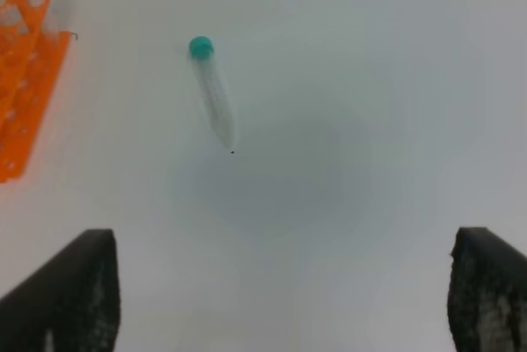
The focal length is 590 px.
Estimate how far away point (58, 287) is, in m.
0.093
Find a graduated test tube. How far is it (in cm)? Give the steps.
Pixel: (220, 114)
Endpoints: (203, 97), (226, 91)
Span in the image = sqrt((226 - 203)^2 + (97 - 91)^2) = 24 px
Physical span: about 2.0 cm
Depth = focal length * physical span / span in the image = 590 * 2.0 / 24 = 49.2 cm
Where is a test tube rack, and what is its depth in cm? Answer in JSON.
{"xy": [5, 67], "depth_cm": 46.8}
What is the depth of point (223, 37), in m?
0.551
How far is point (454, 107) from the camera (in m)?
0.474
